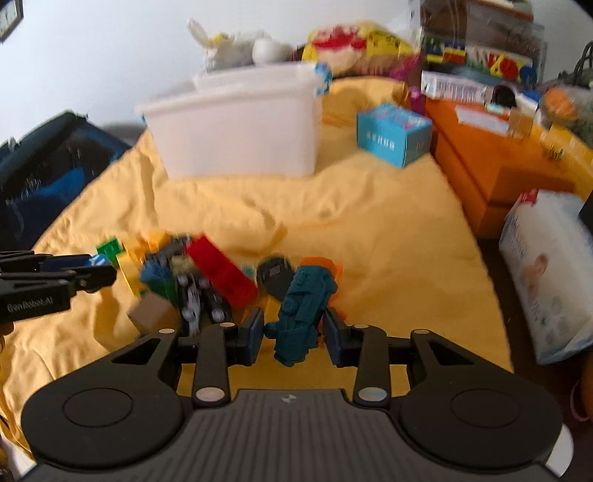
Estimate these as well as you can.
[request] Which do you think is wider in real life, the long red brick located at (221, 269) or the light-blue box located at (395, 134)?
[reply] The light-blue box.
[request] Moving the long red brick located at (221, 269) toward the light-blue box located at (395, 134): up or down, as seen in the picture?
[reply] Up.
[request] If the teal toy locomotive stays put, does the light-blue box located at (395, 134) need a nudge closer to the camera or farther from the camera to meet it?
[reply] Closer.
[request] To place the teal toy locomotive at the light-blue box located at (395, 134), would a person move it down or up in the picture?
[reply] Up.
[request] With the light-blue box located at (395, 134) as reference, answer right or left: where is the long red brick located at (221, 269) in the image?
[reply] Left.
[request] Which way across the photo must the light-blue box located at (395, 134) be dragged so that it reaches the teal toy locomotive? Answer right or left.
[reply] Left.
